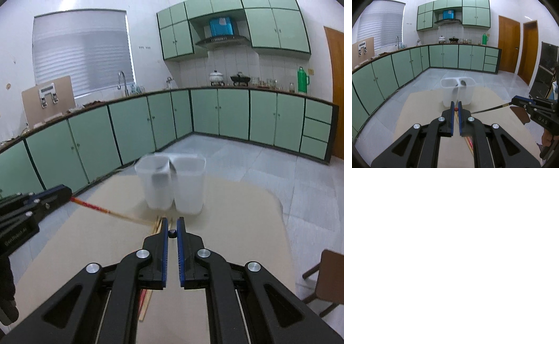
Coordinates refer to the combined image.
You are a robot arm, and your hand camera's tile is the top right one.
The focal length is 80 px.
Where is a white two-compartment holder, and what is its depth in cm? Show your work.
Pixel: (451, 95)
Edge pixels: (443, 92), (474, 89)
Size in pixels = √((474 − 443)² + (92 − 89)²) = 31 px
Physical size ≈ 13.4 cm
Depth = focal length × physical size / size in pixels = 80 × 13.4 / 31 = 34.6 cm
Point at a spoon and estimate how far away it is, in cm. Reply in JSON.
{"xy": [463, 82], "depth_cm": 32.2}
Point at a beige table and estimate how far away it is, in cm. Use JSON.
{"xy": [424, 103], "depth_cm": 38.9}
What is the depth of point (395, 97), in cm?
113.7
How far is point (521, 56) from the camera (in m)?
1.967
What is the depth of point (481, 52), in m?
1.946
